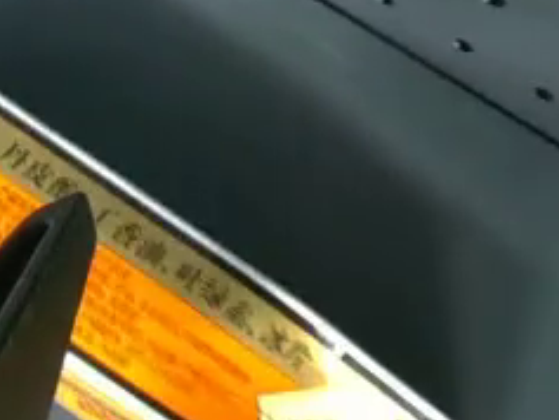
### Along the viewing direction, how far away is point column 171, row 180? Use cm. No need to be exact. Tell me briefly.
Around 21 centimeters.

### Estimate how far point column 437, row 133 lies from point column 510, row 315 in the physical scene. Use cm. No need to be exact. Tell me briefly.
5 centimeters

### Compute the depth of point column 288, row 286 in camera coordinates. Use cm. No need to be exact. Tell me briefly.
21 centimeters from the camera.

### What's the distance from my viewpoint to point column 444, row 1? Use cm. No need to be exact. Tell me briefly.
19 centimeters or so.

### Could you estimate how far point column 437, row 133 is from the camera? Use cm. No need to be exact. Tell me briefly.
22 centimeters from the camera.

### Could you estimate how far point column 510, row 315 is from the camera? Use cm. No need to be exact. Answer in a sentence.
That's 21 centimeters.

